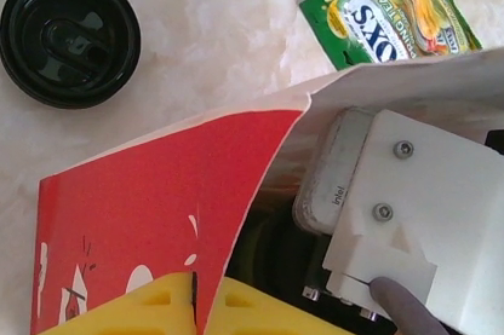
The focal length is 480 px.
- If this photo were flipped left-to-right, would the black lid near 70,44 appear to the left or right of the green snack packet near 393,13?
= right
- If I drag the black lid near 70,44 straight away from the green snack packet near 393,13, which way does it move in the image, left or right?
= left
